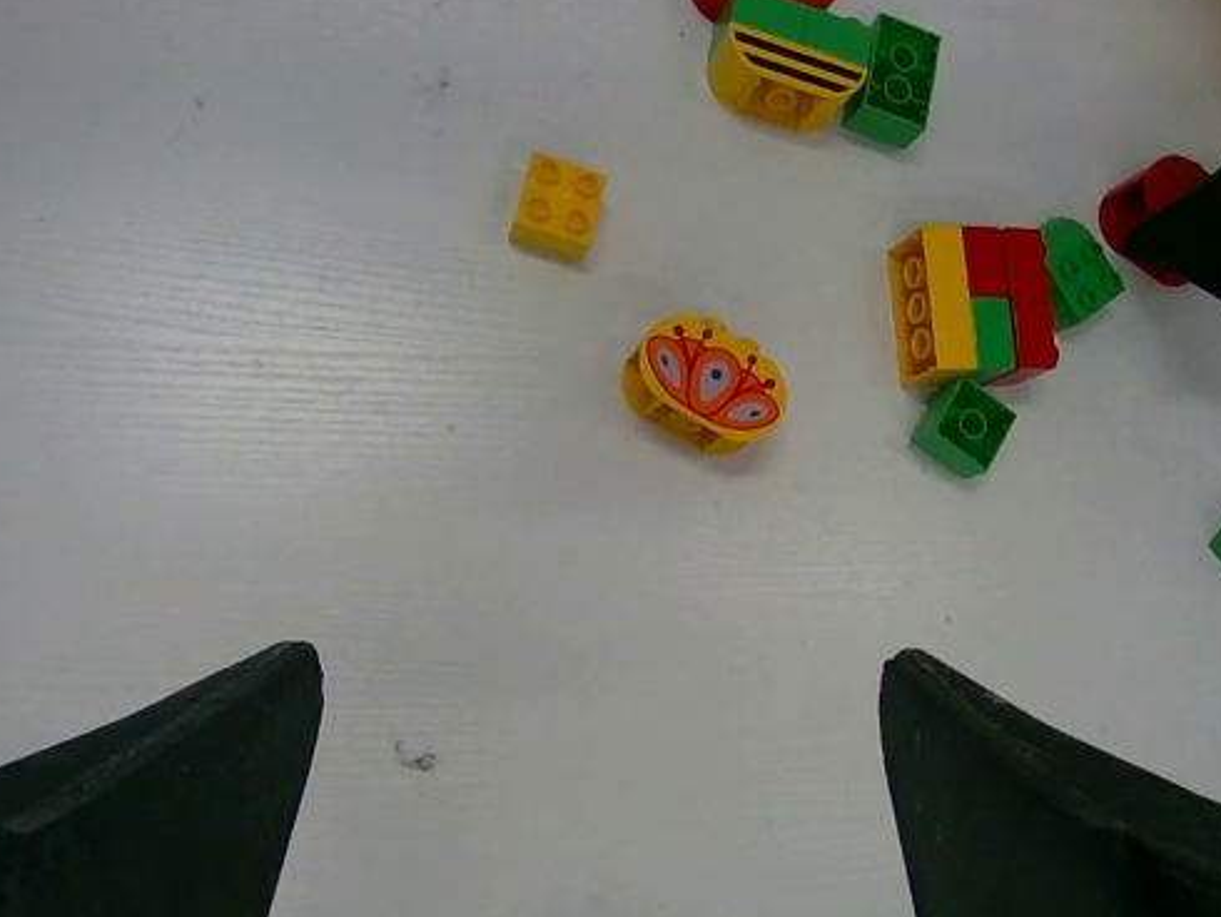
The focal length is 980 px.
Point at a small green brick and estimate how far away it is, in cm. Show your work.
Position in the image: (963, 429)
Endpoints: (942, 461), (989, 391)
Size in pixels = √((989 − 942)² + (461 − 391)²) = 84 px
Real size ≈ 3.8 cm
Distance from the camera = focal length × real size ÷ size in pixels = 980 × 3.8 ÷ 84 = 44.3 cm
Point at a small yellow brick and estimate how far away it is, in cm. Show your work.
Position in the image: (564, 193)
Endpoints: (545, 253), (573, 165)
Size in pixels = √((573 − 545)² + (253 − 165)²) = 92 px
Real size ≈ 3.6 cm
Distance from the camera = focal length × real size ÷ size in pixels = 980 × 3.6 ÷ 92 = 38.3 cm
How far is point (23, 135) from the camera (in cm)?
35.6
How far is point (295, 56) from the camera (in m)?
0.383
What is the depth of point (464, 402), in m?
0.386
